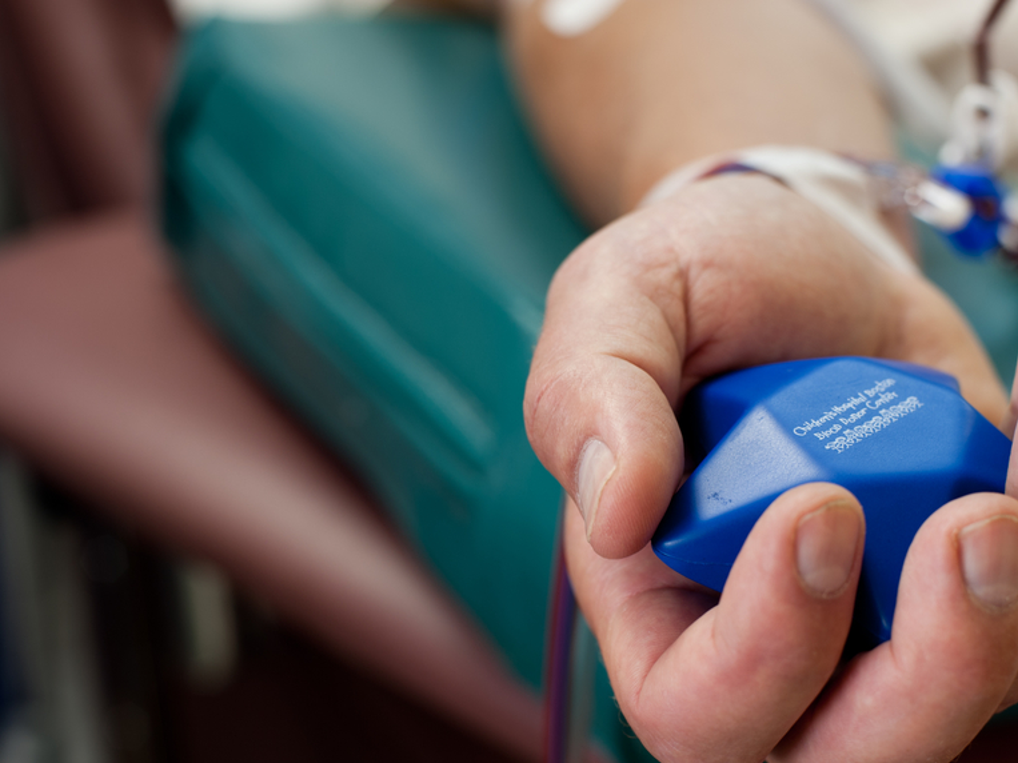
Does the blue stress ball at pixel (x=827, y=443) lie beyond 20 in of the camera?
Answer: no
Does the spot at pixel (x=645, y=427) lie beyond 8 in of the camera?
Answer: yes
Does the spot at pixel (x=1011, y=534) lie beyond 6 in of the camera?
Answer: yes
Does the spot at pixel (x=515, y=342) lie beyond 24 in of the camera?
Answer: no
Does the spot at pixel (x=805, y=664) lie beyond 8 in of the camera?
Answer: yes
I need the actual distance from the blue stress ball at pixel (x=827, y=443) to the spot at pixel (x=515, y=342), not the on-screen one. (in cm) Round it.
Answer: 16 cm
